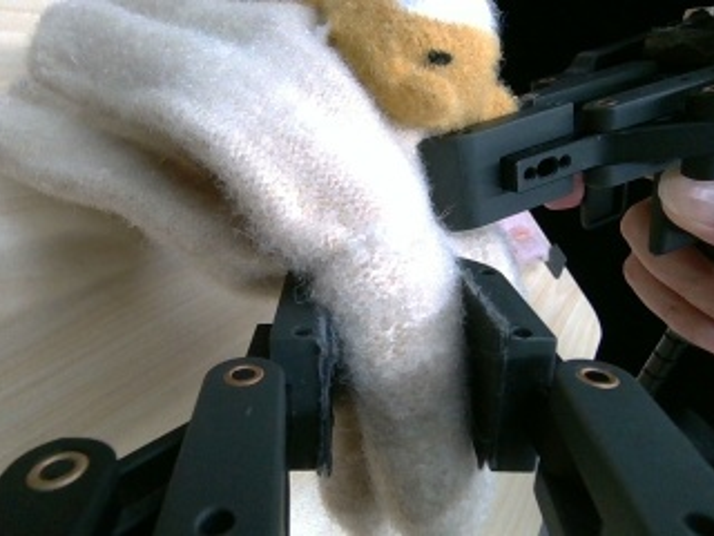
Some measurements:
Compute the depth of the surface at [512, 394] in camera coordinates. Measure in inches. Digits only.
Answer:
3.0
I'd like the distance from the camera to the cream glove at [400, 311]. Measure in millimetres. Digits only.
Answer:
84
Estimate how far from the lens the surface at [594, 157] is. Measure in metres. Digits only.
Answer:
0.119
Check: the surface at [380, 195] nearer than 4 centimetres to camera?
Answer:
No
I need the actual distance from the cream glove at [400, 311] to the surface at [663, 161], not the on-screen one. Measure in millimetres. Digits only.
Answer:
81
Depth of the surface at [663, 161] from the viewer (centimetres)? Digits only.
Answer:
11.7
